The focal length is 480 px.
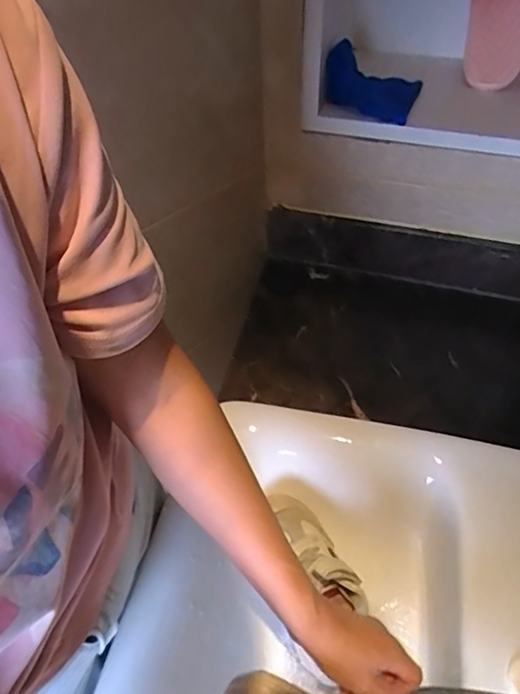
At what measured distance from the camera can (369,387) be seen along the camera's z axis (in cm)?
72.0

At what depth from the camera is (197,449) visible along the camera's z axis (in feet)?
1.14

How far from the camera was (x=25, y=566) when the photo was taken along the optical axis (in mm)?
261

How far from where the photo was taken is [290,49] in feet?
2.17

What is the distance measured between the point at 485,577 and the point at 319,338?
1.323ft

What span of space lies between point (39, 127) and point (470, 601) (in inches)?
22.37

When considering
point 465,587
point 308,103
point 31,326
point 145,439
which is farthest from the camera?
point 308,103

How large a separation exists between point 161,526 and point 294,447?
0.578 ft

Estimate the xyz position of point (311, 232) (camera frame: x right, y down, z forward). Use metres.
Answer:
(0.093, -0.206, 0.861)

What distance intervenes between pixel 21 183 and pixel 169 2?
59.3 cm

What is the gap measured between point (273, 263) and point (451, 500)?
54.2 cm

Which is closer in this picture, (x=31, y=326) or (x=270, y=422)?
(x=31, y=326)

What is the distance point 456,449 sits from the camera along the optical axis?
1.790ft

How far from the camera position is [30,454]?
0.20 metres

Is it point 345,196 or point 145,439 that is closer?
point 145,439

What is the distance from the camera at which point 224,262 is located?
91.8 cm

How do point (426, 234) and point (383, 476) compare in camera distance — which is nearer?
point (383, 476)

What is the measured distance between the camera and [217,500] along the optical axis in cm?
35.1

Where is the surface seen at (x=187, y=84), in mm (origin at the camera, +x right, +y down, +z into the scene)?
(-111, -403, 739)

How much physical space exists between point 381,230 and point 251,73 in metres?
0.32

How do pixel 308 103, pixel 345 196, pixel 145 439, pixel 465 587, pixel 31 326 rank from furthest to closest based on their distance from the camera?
pixel 345 196 > pixel 308 103 > pixel 465 587 > pixel 145 439 > pixel 31 326

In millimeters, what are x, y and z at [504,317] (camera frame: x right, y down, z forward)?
(416, -50, 817)

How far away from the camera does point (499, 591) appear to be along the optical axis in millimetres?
499
